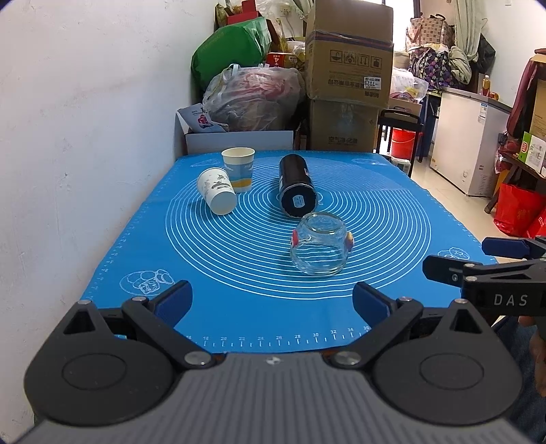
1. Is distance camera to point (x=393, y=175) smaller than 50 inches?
yes
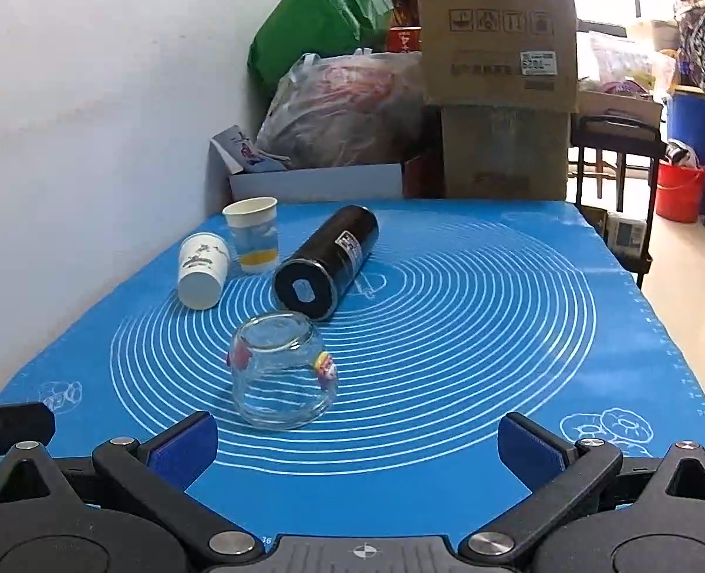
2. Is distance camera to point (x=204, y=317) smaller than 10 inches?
no
